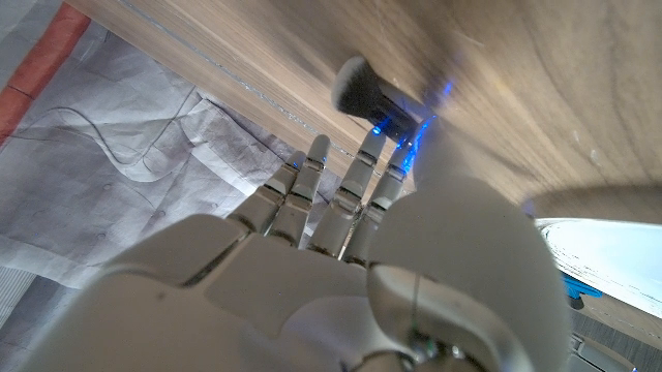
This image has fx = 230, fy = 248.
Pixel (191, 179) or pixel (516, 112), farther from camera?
pixel (191, 179)

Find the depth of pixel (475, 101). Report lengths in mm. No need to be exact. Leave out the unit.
118

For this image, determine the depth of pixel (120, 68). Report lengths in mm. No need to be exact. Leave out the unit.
461

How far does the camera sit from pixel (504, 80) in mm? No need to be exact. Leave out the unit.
99

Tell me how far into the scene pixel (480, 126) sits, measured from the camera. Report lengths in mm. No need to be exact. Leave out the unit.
135

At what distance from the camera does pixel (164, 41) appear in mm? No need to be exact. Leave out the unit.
311

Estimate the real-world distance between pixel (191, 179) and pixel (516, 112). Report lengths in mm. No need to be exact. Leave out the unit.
583

